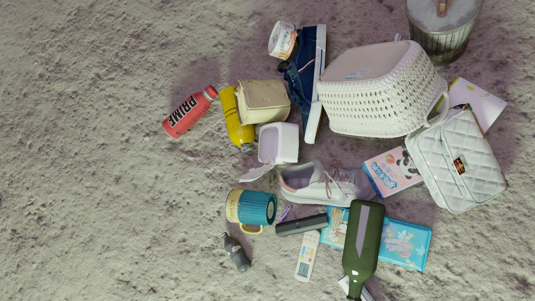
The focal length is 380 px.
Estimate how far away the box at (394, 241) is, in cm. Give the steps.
Edges: (321, 229), (427, 256)
True size: about 24.2 cm
Size in pixels = sqrt((427 - 321)^2 + (256 - 229)^2) = 109 px
Distance from the camera = focal length * true size / size in pixels = 380 * 24.2 / 109 = 84.4 cm
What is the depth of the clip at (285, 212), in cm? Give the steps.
Edges: (292, 205), (277, 222)
True size: about 5.4 cm
Size in pixels = sqrt((292 - 277)^2 + (222 - 205)^2) = 23 px
Distance from the camera = focal length * true size / size in pixels = 380 * 5.4 / 23 = 89.2 cm
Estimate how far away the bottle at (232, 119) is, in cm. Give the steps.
Edges: (230, 86), (247, 151)
True size: about 17.3 cm
Size in pixels = sqrt((247 - 230)^2 + (151 - 86)^2) = 67 px
Distance from the camera = focal length * true size / size in pixels = 380 * 17.3 / 67 = 98.1 cm
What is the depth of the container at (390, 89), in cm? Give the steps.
Edges: (317, 89), (447, 89)
True size: about 26.7 cm
Size in pixels = 447 - 317 = 130 px
Distance from the camera = focal length * true size / size in pixels = 380 * 26.7 / 130 = 78.0 cm
